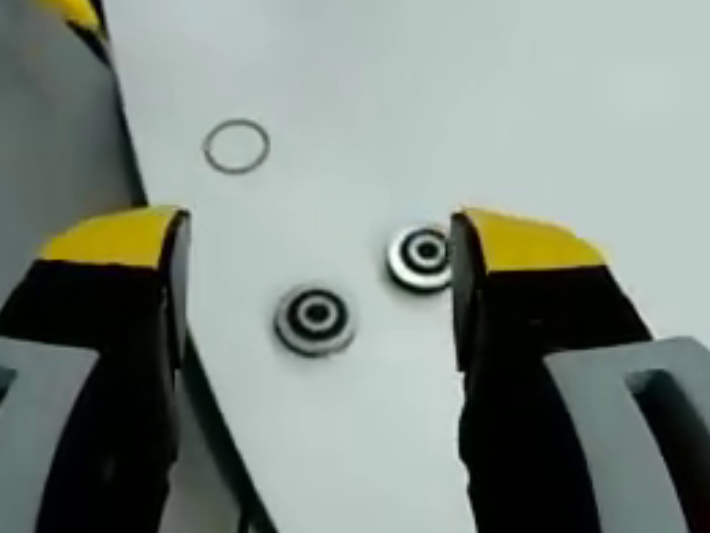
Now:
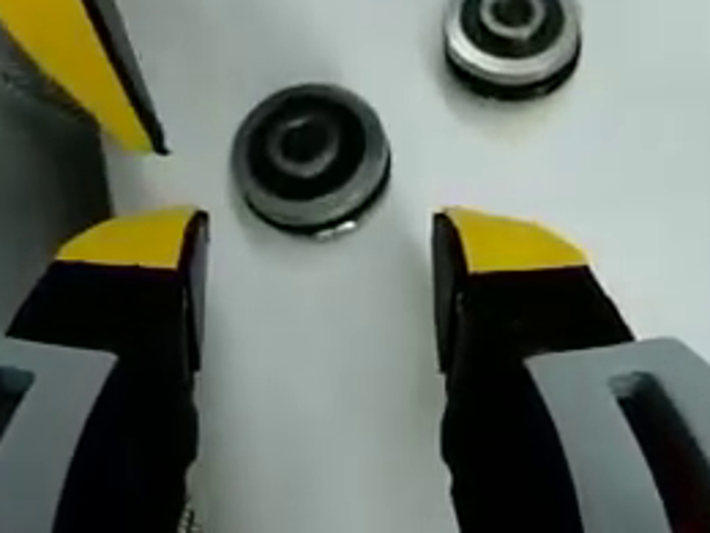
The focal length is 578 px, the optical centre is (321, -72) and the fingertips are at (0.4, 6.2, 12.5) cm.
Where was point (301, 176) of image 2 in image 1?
[316, 328]
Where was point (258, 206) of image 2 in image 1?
[288, 341]
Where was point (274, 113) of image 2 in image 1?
[301, 296]
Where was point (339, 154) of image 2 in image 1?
[337, 319]
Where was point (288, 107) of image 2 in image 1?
[308, 294]
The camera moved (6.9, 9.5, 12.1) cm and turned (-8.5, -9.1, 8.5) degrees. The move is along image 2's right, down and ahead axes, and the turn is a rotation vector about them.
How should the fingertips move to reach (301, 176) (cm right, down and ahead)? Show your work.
In image 1: (316, 328)
Lens distortion: too large to triangulate
Estimated depth ≈ 13.4 cm
Right of the camera ≈ -0.5 cm
Down from the camera ≈ 6.1 cm
From the fingertips = (right, down, depth) - fingertips = (-0.5, 6.1, 13.4) - (0.4, 6.2, 12.5) = (-0.9, -0.1, 0.9) cm
Between the fingers? maybe
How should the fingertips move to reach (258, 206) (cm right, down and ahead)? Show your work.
In image 1: (288, 341)
Lens distortion: too large to triangulate
Estimated depth ≈ 13.4 cm
Right of the camera ≈ -1.6 cm
Down from the camera ≈ 7.0 cm
From the fingertips = (right, down, depth) - fingertips = (-1.6, 7.0, 13.4) - (0.4, 6.2, 12.5) = (-2.0, 0.8, 0.9) cm
Between the fingers? maybe
